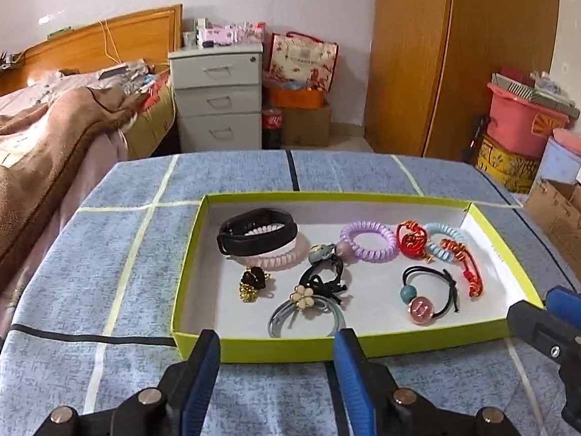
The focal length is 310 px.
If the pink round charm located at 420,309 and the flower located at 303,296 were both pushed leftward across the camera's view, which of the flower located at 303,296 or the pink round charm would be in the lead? the flower
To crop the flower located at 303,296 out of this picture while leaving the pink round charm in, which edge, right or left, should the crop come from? left
